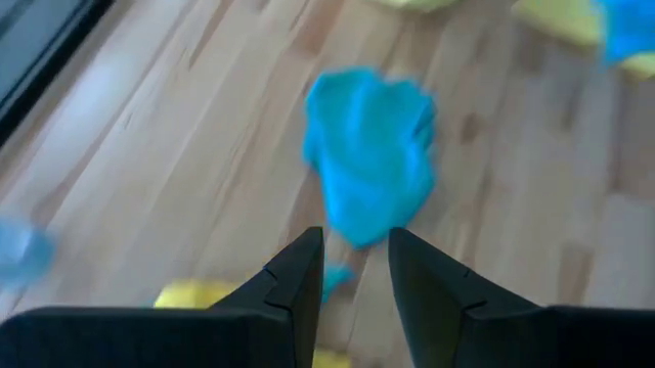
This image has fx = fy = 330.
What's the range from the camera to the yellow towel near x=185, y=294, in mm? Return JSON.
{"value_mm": 262}
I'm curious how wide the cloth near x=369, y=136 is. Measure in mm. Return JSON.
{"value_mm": 127}
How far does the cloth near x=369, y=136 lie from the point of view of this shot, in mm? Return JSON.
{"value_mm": 342}
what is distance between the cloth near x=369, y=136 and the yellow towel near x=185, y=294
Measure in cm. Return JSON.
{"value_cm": 22.3}
